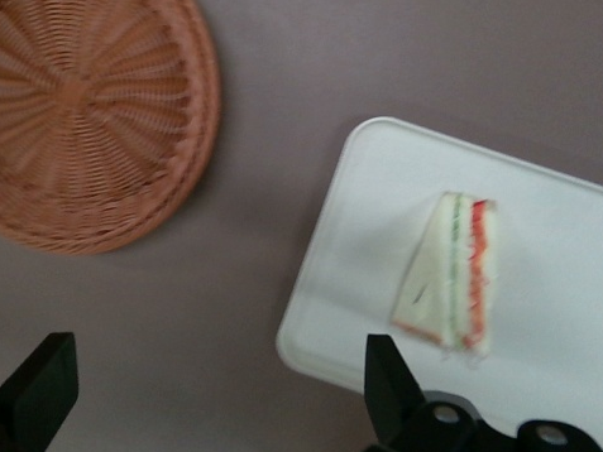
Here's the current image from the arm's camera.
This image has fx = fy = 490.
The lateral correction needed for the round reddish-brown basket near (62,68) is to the left.
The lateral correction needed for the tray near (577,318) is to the right.
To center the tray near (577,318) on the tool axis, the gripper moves 31.5 centimetres to the right and 12.6 centimetres down.
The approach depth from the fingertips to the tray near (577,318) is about 28.3 centimetres.
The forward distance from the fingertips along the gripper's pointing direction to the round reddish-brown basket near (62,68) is 32.5 centimetres.
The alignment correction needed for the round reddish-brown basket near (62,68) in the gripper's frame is 17.5 centimetres to the left and 10.9 centimetres up.
